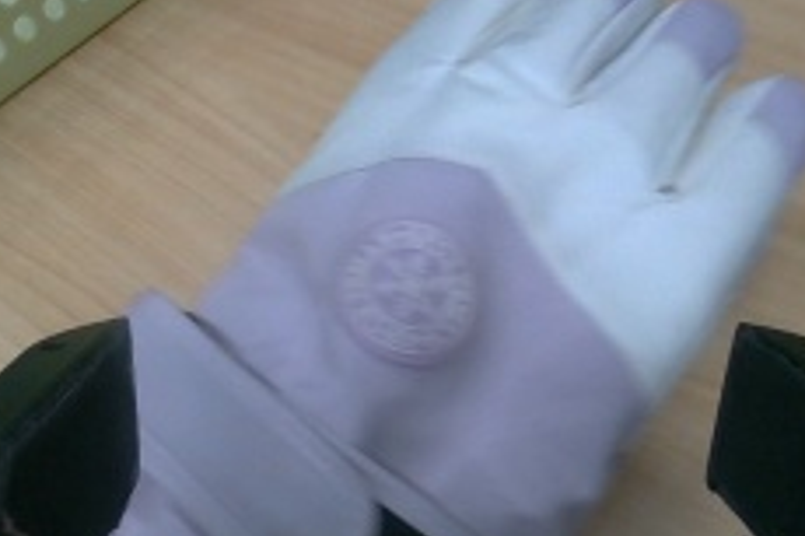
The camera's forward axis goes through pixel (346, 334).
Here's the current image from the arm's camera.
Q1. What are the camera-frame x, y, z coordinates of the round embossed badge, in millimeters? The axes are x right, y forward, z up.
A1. 12, 155, 9

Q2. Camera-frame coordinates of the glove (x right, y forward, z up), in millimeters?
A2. 27, 156, 9

